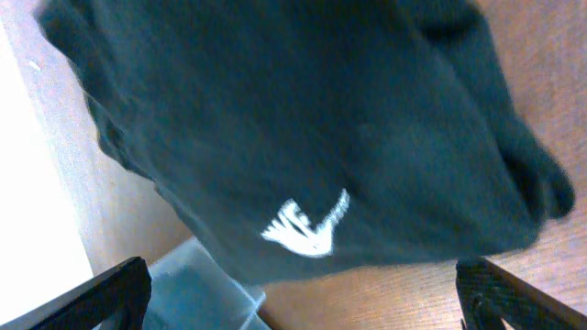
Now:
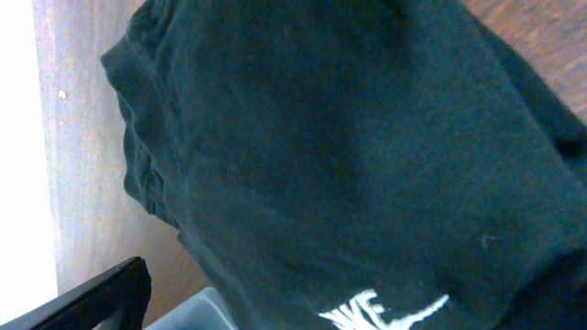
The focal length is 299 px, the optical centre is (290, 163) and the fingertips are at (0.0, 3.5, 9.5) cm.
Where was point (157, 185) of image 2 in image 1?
[122, 140]
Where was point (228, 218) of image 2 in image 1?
[175, 157]
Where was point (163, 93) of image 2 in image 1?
[96, 41]
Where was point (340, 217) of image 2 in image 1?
[253, 137]
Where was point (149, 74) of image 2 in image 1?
[79, 25]
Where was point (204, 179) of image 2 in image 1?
[148, 123]
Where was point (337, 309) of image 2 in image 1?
[271, 225]
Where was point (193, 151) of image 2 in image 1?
[134, 99]
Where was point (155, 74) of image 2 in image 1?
[85, 24]
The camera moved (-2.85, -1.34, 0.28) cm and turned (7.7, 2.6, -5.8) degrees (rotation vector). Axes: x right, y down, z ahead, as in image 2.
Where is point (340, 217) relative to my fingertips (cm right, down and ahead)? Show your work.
Match in image 1: (253, 137)
Lens distortion: small
Corrected for the turn = (253, 137) rotated by (-7.7, -2.6, 5.8) degrees = (240, 173)
Disparity in x = 240 - 340 = -100 px
Pixels from centre = 240 - 290 = -50 px
Depth = (focal length · move right - pixels from centre · move ahead) / disparity = (299 · (-2.85) - (-50) · 0.28) / (-100) = (-852.15 - (-14)) / (-100) = -838.15 / (-100) = 8.4 cm
Right of the camera = (x - centre x) · depth / focal length = (340 - 290) · 8.4 / 299 = 1.4 cm
Down from the camera = (y - centre y) · depth / focal length = (217 - 163) · 8.4 / 299 = 1.5 cm
Offset = (right, down, depth) - fingertips = (1.4, 1.5, 8.4) - (0.0, 3.5, 9.5) = (1.4, -2.0, -1.1) cm
Between the fingers? no
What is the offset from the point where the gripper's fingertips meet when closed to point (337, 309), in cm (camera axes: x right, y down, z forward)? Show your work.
Match in image 1: (271, 225)
Lens distortion: small
Corrected for the turn = (271, 225) rotated by (-7.7, -2.6, 5.8) degrees = (248, 266)
Disparity in x = 248 - 337 = -89 px
Pixels from centre = 248 - 290 = -42 px
Depth = (focal length · move right - pixels from centre · move ahead) / disparity = (299 · (-2.85) - (-42) · 0.28) / (-89) = (-852.15 - (-11.76)) / (-89) = -840.39 / (-89) = 9.4 cm
Right of the camera = (x - centre x) · depth / focal length = (337 - 290) · 9.4 / 299 = 1.5 cm
Down from the camera = (y - centre y) · depth / focal length = (309 - 163) · 9.4 / 299 = 4.6 cm
Offset = (right, down, depth) - fingertips = (1.5, 4.6, 9.4) - (0.0, 3.5, 9.5) = (1.5, 1.1, -0.1) cm
Between the fingers? maybe
